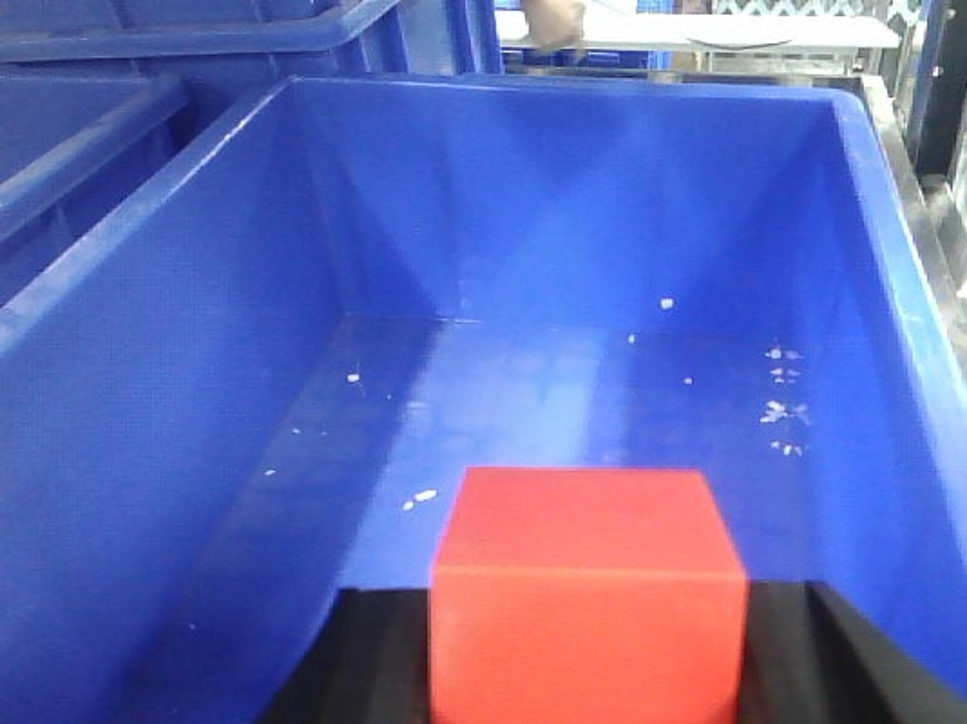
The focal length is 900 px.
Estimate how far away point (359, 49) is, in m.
0.57
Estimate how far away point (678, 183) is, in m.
0.55
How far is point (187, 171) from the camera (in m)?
0.44
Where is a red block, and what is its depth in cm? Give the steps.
Location: (591, 661)
Edge pixels: (429, 650), (740, 656)
Size in the image = √((740 - 429)² + (656 - 650)²) = 311 px
Real size ≈ 3.5 cm
Distance = focal length · real size / size in the image = 900 · 3.5 / 311 = 10.1 cm
